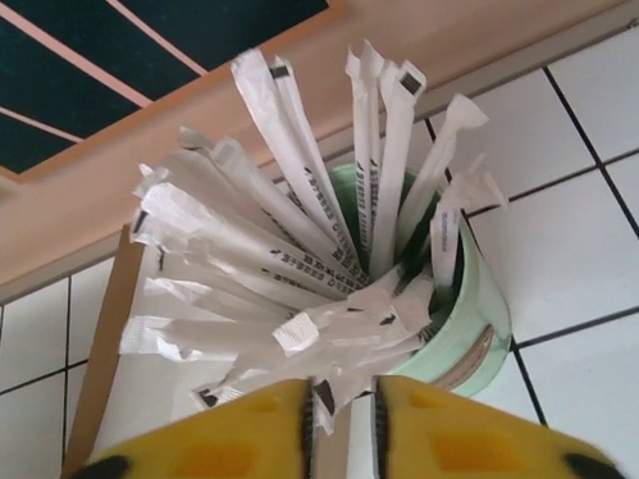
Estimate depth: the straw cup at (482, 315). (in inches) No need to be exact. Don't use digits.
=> Ten inches.
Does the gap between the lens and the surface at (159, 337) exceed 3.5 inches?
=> Yes.
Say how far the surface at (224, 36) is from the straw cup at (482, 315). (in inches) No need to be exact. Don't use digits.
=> Ten inches.
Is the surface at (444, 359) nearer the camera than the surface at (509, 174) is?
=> Yes.
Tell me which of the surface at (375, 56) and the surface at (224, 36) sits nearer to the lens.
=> The surface at (375, 56).
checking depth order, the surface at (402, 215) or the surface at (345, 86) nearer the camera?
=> The surface at (402, 215).
